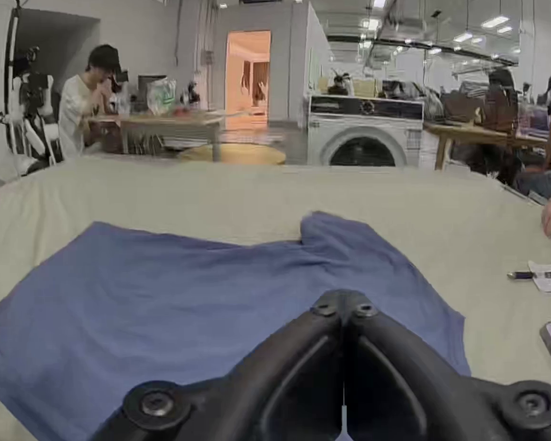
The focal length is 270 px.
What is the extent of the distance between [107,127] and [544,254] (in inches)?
84.43

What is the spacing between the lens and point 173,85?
1.260m

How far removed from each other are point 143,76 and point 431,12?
26.501ft

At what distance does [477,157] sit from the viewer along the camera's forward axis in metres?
1.668

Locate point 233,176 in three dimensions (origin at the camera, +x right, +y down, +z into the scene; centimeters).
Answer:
(-14.6, -14.6, 93.0)

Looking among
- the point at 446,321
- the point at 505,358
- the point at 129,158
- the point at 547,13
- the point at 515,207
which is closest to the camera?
the point at 505,358

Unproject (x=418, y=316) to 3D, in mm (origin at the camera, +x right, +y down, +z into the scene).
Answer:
(175, 131, 306)

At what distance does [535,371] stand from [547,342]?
0.059 meters

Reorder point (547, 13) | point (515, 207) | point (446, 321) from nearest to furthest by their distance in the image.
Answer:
point (446, 321) < point (515, 207) < point (547, 13)

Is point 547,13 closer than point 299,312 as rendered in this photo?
No

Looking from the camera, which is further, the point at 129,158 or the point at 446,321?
the point at 129,158

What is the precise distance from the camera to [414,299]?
1.093 ft

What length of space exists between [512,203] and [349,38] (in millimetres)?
7922

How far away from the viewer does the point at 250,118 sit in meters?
6.475

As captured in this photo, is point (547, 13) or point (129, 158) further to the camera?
point (547, 13)

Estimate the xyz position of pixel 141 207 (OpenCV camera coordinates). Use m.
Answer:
(-0.352, -0.021, 0.668)

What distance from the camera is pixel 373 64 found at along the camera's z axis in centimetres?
648.9

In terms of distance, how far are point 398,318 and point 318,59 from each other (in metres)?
7.598

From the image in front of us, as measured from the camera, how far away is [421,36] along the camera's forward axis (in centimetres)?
592.5

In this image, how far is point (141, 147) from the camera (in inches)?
72.26

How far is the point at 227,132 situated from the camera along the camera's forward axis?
535.2 centimetres

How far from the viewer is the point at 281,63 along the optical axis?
5.518 metres

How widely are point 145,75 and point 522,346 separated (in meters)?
6.339
